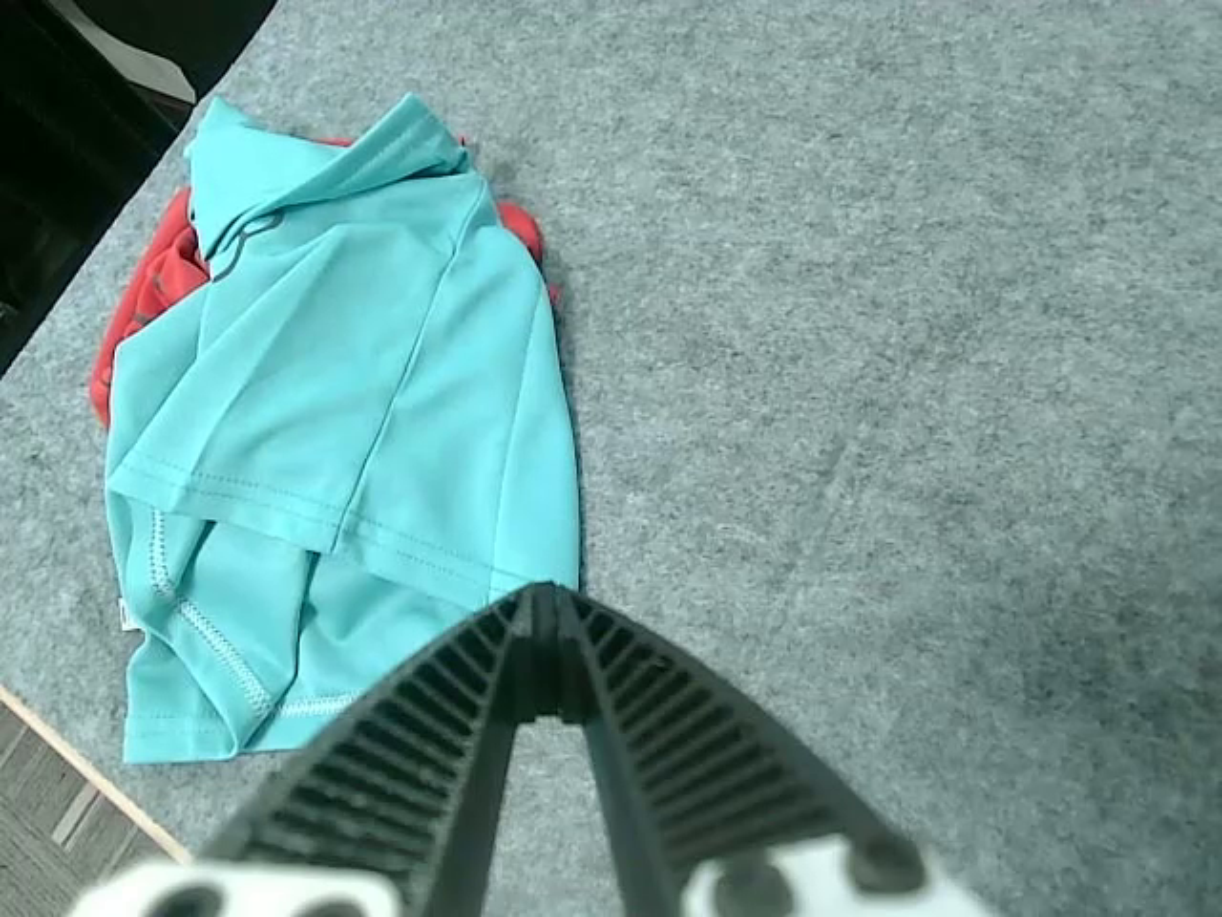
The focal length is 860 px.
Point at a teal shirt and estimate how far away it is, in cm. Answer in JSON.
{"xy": [346, 383], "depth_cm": 32.3}
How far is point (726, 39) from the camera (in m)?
0.380
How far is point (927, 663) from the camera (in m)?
0.277
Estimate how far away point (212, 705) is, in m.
0.323
